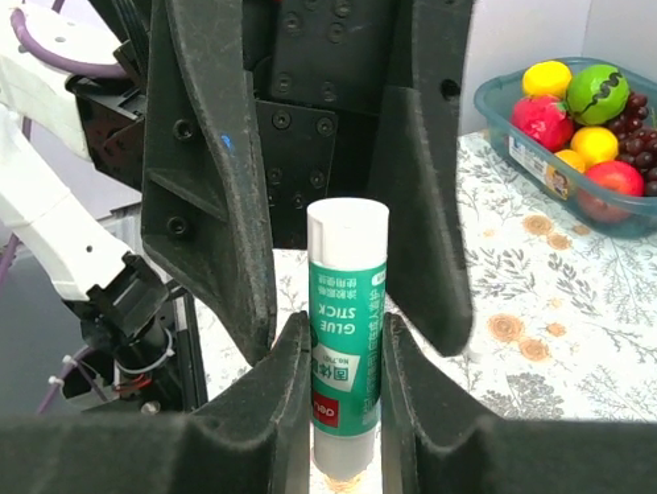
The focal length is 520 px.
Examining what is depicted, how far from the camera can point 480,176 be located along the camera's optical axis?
2.543ft

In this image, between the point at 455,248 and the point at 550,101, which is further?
the point at 550,101

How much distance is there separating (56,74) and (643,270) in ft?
2.046

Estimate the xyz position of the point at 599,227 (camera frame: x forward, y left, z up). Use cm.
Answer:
(65.4, -35.3, 2.5)

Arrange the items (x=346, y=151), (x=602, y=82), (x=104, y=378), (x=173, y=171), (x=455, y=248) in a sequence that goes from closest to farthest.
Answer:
1. (x=455, y=248)
2. (x=173, y=171)
3. (x=346, y=151)
4. (x=104, y=378)
5. (x=602, y=82)

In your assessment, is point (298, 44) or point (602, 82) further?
point (602, 82)

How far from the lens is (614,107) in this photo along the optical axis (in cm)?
67.8

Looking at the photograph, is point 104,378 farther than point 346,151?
Yes

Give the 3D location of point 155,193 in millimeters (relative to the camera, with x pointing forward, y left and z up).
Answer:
(158, 52, 16)

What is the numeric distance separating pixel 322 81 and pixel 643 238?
2.025ft

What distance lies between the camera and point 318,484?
0.478 m

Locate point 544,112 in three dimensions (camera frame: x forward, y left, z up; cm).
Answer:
(71.9, -30.5, 19.0)

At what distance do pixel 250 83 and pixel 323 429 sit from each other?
92 mm

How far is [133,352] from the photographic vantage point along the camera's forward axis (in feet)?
1.841

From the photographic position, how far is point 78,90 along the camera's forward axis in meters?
0.279

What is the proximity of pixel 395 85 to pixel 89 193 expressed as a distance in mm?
747

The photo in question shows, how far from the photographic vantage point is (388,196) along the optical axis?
0.160 m

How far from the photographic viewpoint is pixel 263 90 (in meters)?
0.166

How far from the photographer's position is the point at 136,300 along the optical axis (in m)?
0.520

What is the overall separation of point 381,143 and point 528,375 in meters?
0.437

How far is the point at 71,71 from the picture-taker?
0.928ft

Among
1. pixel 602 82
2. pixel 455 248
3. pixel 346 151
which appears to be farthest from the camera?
pixel 602 82

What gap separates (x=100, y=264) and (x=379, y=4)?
0.416 meters
